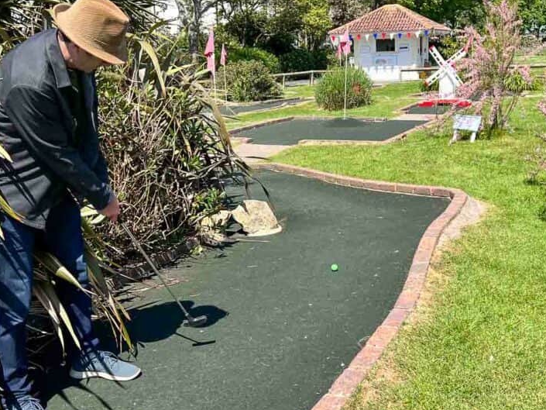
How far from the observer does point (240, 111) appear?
1941cm

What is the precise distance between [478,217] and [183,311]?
362cm

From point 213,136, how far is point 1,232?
3.46 metres

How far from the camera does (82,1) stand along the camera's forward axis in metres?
2.95

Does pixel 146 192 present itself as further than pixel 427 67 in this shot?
No

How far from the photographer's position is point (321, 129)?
14153 millimetres

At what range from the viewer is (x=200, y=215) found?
19.6 feet

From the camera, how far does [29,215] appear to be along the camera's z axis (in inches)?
121

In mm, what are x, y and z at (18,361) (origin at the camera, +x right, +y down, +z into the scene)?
(-1228, 758, 3120)

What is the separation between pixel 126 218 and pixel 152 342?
1.41 meters

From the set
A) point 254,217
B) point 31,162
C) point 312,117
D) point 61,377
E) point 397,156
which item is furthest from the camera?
point 312,117

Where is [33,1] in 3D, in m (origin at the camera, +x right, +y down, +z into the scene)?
(-1.75, -1.49, 4.58)

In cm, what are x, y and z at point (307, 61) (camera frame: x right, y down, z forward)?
(193, -807, 3403)

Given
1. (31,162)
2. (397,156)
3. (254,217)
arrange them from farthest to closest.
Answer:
(397,156) → (254,217) → (31,162)

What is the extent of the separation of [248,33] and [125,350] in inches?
1218

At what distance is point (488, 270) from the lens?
501 cm

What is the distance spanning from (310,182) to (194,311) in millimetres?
4453

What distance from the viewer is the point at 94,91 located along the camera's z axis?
10.7ft

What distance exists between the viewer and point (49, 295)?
3.37 meters

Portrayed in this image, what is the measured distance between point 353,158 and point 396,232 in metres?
3.91

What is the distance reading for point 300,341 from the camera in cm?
403

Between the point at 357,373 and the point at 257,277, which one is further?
the point at 257,277

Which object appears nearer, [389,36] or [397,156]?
[397,156]
